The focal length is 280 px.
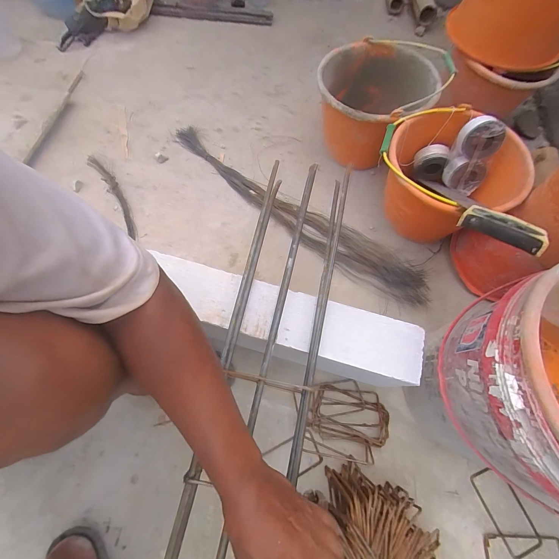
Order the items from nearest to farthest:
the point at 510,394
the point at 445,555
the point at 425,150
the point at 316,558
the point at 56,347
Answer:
the point at 56,347, the point at 316,558, the point at 510,394, the point at 445,555, the point at 425,150

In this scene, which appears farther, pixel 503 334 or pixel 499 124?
pixel 499 124

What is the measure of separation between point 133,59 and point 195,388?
5.132 ft

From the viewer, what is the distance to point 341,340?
49.2 centimetres

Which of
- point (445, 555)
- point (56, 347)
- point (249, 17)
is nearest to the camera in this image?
point (56, 347)

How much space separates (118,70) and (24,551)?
5.265 feet

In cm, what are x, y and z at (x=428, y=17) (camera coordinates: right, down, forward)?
(58.5, -103.0, 110.8)

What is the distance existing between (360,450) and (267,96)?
46.83 inches

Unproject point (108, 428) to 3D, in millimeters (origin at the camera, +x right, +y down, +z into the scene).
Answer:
(-379, 330, 626)

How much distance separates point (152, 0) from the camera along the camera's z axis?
1267mm

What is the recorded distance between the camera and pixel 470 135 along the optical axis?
662mm

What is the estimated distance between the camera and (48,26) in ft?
3.855

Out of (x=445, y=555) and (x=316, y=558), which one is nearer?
(x=316, y=558)

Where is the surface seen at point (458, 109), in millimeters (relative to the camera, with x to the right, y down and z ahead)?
(425, -402, 668)

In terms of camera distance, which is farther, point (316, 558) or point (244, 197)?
point (244, 197)

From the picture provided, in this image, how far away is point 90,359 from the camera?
21.5 centimetres

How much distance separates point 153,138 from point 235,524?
108.7 centimetres

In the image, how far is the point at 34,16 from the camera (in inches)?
46.40

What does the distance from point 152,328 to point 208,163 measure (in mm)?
797

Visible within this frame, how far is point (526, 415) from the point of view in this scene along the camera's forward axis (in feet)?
1.015

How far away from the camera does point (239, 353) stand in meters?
0.693

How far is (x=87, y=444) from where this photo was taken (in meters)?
0.614

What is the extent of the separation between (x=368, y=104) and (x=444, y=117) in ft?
1.023
